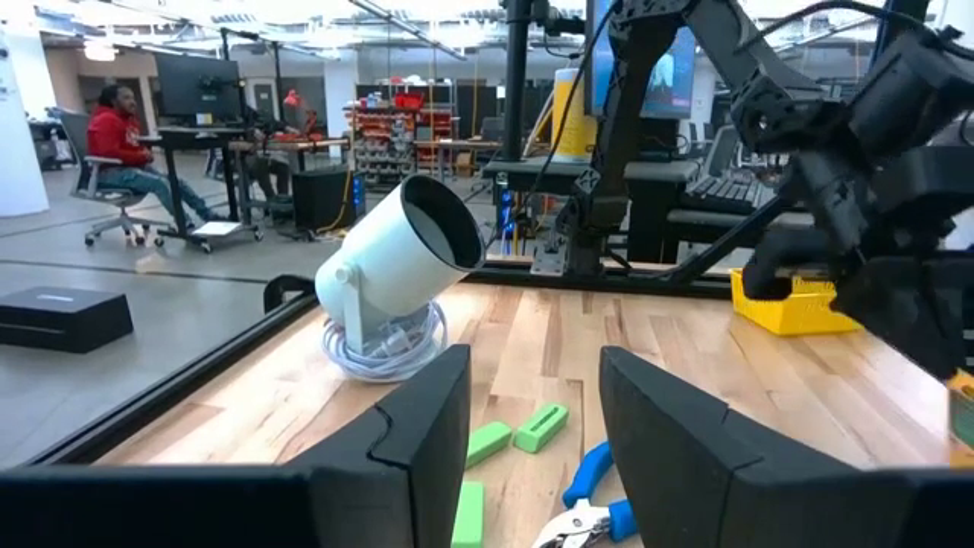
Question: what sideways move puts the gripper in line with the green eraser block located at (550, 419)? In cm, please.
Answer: Centering the tool tip on the green eraser block located at (550, 419) calls for a sideways translation of 3 cm to the right.

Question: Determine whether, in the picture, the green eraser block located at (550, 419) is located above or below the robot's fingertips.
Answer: The green eraser block located at (550, 419) appears below the robot's fingertips in the picture.

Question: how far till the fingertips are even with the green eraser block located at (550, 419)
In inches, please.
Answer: Measured along the approach axis, the fingertips are short of the green eraser block located at (550, 419) by 7 in.

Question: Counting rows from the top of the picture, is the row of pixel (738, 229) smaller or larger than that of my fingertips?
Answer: The row number is smaller for pixel (738, 229).

